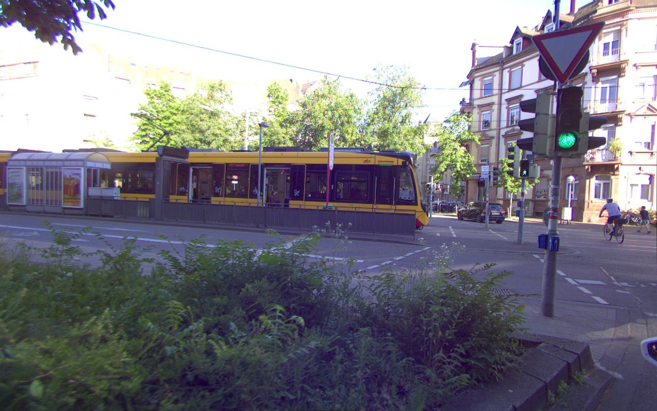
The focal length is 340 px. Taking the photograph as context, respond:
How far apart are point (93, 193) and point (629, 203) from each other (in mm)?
35721

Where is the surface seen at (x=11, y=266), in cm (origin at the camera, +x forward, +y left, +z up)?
(391, 371, -66)

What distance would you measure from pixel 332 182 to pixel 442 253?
22.1 feet

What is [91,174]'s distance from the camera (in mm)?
16342

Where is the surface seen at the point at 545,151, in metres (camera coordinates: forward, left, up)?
(4.90, -3.12, 0.79)

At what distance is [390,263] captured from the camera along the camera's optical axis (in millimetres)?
7744

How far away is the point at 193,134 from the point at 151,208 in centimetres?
2550

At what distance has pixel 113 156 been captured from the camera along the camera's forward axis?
59.4 ft

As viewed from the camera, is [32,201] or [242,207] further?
[32,201]

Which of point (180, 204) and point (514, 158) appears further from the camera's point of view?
point (180, 204)

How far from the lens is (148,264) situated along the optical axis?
20.4ft

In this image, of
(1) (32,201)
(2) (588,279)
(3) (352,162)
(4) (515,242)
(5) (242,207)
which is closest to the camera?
(2) (588,279)

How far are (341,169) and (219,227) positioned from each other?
550 cm

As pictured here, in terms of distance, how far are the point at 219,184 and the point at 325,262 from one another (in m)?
10.4

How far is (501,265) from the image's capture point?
7.95 m

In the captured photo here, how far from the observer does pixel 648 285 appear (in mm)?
6668

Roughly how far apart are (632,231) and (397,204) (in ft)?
46.6

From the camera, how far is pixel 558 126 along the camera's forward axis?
4.48 metres

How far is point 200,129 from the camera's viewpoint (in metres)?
35.0

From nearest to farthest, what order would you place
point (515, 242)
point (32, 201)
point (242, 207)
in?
point (515, 242)
point (242, 207)
point (32, 201)

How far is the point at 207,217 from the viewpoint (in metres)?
13.9

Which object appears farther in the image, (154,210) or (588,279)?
(154,210)

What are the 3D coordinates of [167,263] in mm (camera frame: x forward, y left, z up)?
(6402, 3109, -1021)
